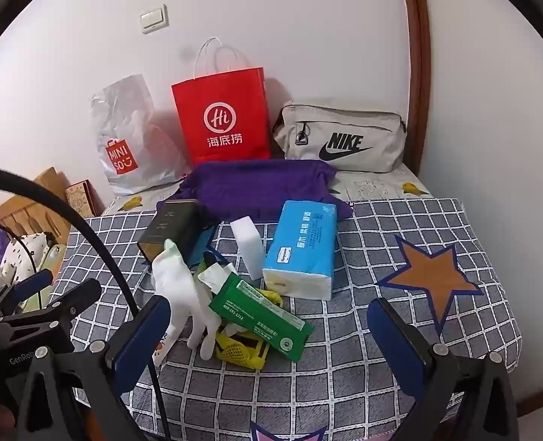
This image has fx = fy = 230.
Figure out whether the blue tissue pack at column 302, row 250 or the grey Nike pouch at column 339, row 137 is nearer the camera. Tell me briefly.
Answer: Going with the blue tissue pack.
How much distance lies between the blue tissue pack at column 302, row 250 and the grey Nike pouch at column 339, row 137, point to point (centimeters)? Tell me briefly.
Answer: Somewhere around 37.3 cm.
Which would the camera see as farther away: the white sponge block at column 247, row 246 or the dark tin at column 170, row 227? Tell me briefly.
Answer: The dark tin, it's more distant.
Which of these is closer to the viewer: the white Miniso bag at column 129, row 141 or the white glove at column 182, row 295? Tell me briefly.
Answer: The white glove is nearer the lens.
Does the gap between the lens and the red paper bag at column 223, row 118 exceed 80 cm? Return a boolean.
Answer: False
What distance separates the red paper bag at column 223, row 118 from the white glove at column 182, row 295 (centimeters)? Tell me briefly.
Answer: Just about 46.4 cm.
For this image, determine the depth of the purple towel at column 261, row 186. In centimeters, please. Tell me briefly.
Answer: About 54.4 cm from the camera.
